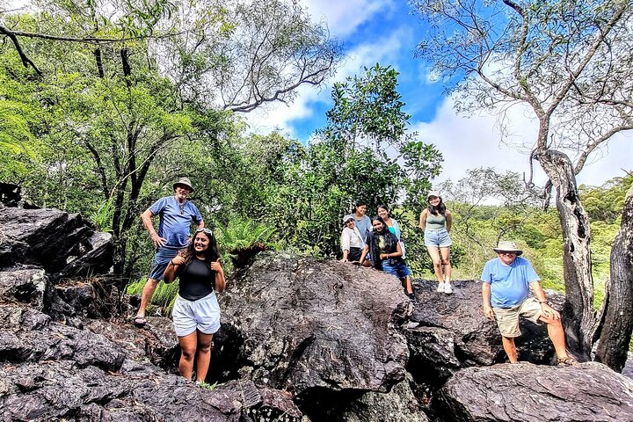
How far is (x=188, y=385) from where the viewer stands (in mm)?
3102

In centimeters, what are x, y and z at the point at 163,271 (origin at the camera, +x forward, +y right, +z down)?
(533, -240, 94)

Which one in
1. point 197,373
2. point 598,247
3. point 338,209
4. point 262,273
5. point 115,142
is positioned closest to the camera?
point 197,373

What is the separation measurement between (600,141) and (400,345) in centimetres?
754

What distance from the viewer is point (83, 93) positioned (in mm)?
8570

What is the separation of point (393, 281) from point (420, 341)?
1230mm

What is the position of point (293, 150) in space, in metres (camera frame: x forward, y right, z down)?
(9.50, -0.65, -1.68)

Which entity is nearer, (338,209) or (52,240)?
(52,240)

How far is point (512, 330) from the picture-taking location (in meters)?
5.46

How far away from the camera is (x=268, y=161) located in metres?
11.4

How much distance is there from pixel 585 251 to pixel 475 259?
13.1m

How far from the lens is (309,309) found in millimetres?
5637

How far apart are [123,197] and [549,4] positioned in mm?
12926

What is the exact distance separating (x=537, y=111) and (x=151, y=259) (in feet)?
42.2

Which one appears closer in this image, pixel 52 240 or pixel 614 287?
pixel 52 240

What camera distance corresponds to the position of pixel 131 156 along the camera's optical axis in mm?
10328

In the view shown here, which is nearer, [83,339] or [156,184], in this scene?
[83,339]

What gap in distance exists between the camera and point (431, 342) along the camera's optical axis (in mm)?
6258

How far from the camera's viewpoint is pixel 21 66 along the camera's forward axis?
27.3ft

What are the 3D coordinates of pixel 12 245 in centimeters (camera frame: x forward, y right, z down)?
(413, -368, 42)

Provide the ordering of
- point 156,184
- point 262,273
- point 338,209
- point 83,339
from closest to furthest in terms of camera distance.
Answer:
1. point 83,339
2. point 262,273
3. point 338,209
4. point 156,184

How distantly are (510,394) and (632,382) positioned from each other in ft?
5.13

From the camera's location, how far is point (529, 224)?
28578 millimetres
